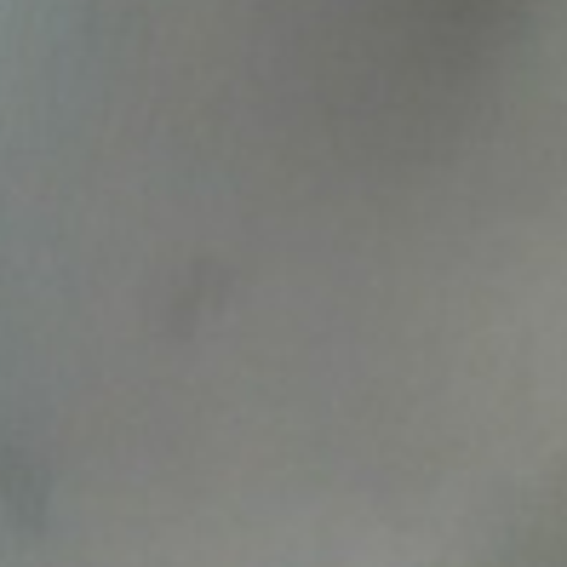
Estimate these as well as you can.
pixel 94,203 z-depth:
5.1 in
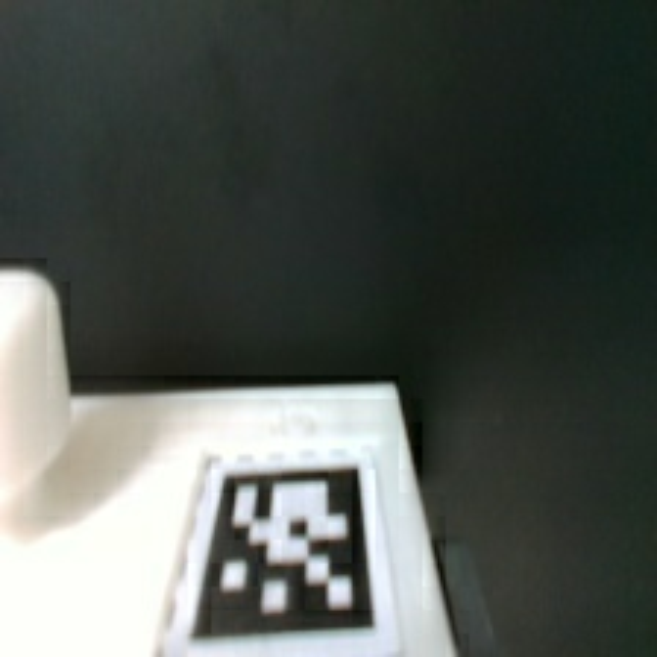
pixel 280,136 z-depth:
3.2 in
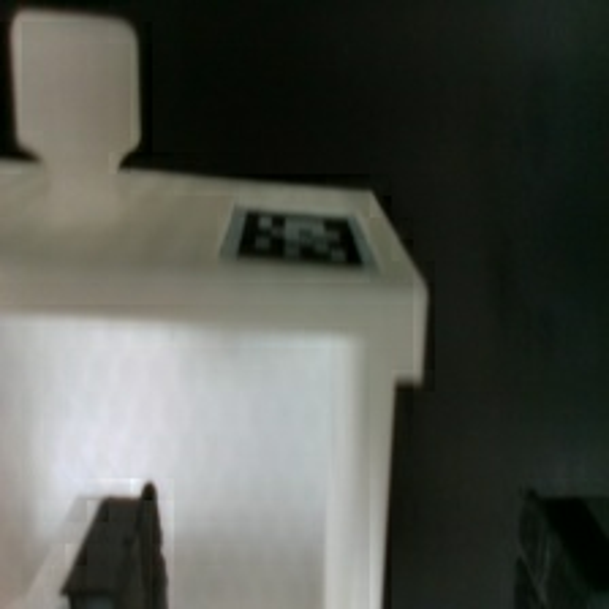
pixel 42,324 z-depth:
4.1 in
